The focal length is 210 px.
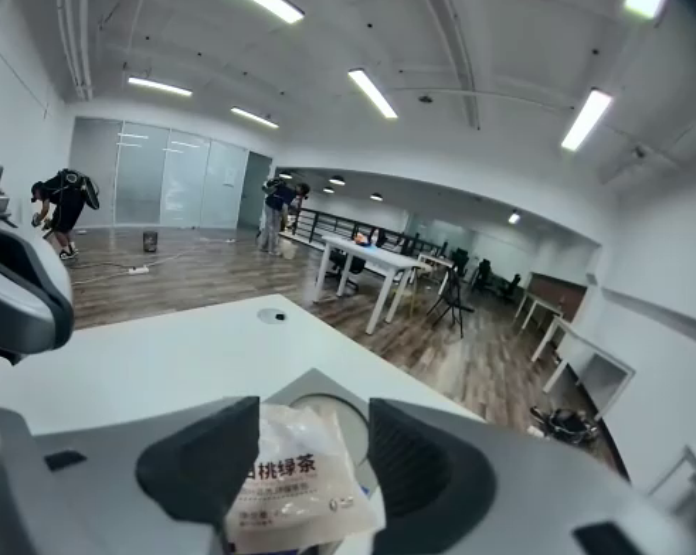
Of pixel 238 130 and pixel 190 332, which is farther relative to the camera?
pixel 238 130

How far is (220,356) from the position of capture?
27.1 cm

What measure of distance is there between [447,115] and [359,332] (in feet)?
13.628

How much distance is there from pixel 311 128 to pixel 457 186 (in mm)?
3839

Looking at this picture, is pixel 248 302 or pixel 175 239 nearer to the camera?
pixel 248 302

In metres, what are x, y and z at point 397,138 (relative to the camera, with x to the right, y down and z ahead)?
(1.071, -2.845, 4.033)

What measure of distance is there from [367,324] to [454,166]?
339.4 centimetres

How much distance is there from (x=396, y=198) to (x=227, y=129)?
4.543 m

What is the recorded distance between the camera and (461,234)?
17.697 feet

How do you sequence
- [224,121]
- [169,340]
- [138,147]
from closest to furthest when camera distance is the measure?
[169,340]
[138,147]
[224,121]

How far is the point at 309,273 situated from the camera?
3.367m

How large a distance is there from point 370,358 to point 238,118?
20.618 ft

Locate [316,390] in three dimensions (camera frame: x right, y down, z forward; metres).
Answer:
(-0.029, 0.112, 0.194)

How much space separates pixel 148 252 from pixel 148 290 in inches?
53.29

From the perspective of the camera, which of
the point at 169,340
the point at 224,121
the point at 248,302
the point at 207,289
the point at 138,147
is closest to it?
the point at 169,340

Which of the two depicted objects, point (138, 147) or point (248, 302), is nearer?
point (248, 302)

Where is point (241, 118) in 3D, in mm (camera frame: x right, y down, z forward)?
(-2499, -4078, 4325)

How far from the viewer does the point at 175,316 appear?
311 mm

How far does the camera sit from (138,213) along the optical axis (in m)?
3.267

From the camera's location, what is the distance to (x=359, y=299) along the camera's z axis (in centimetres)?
287.1

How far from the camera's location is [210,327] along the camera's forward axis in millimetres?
320

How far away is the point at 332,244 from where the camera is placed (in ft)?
7.015

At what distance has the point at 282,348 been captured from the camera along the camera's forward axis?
1.107 feet
